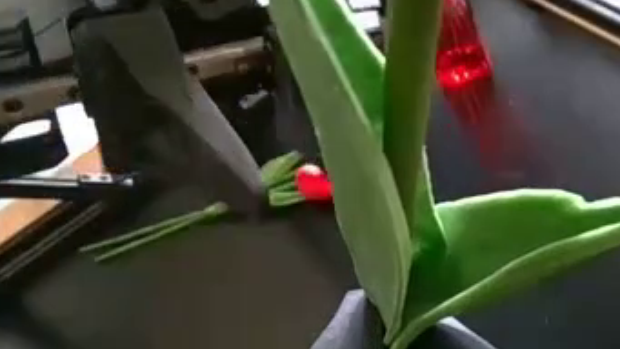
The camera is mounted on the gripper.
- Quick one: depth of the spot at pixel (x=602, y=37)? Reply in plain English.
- That's 55.5 cm.
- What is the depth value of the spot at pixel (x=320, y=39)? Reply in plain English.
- Estimated at 9.2 cm.
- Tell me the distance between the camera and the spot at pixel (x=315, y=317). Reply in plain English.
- It's about 49.3 cm away.
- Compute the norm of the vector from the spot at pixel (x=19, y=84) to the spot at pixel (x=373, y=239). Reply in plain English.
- Close to 15.8 cm.
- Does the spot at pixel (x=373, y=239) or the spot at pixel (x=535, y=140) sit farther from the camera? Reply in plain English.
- Probably the spot at pixel (x=535, y=140).
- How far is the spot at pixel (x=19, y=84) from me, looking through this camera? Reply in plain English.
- The depth is 20.5 cm.
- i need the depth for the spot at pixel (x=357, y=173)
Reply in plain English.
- Roughly 9.5 cm from the viewpoint.
